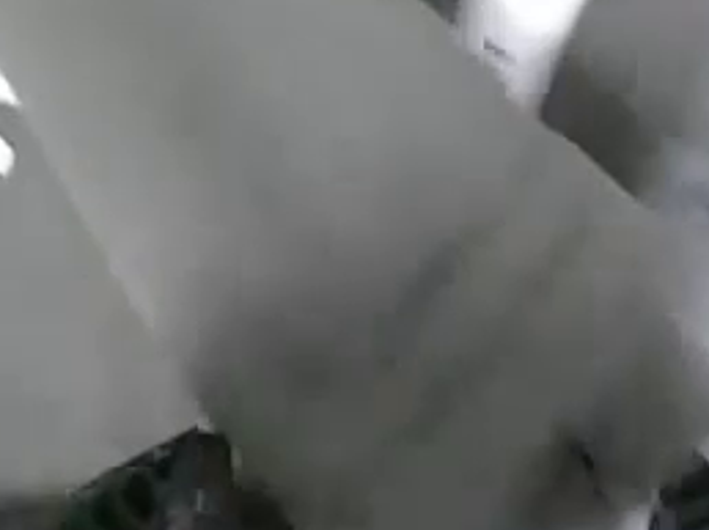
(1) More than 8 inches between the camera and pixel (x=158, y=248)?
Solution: no
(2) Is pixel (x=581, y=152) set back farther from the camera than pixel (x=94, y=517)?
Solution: yes
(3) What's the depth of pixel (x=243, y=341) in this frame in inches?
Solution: ~5.6 inches
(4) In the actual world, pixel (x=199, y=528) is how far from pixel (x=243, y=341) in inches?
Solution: ~1.0 inches
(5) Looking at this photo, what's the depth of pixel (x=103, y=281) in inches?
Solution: ~5.6 inches
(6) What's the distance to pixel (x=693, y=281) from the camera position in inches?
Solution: ~6.2 inches
